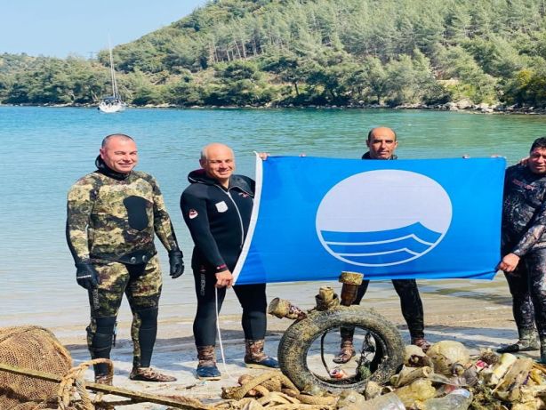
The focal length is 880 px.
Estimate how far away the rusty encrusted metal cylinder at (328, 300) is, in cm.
589.5
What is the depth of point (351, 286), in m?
6.020
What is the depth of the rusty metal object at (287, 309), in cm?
587.9
